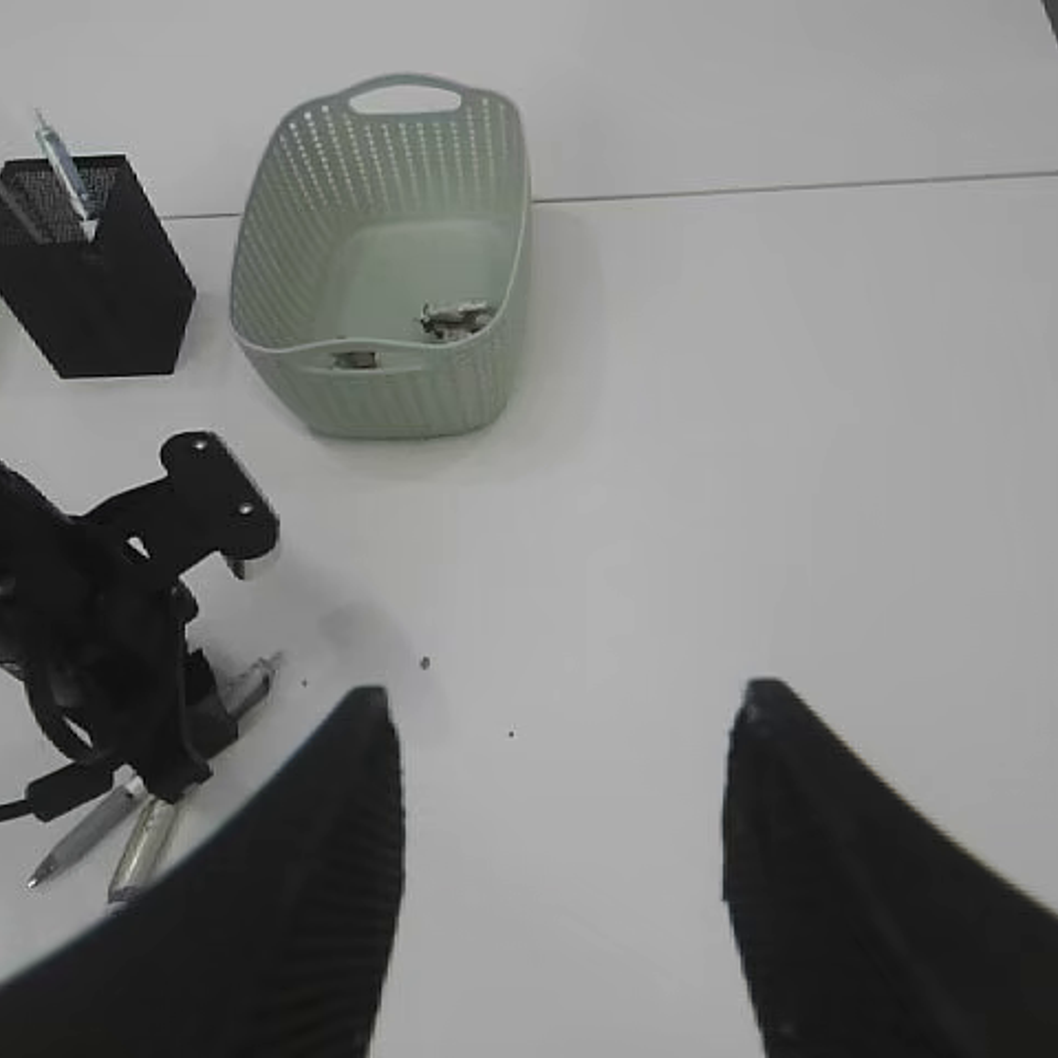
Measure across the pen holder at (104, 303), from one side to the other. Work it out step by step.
Real span ~ 9.4 cm
Edge pixels: (12, 308), (162, 229)
Span in pixels = sqrt((162 - 12)**2 + (308 - 229)**2) = 170 px
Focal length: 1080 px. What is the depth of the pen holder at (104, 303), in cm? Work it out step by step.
Depth = focal length * real span / span in pixels = 1080 * 9.4 / 170 = 59.7 cm
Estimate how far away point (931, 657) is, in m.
0.519
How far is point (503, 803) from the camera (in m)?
0.498
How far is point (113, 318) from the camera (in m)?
0.622
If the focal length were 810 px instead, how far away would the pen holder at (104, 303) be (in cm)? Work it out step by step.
Depth = focal length * real span / span in pixels = 810 * 9.4 / 170 = 44.8 cm
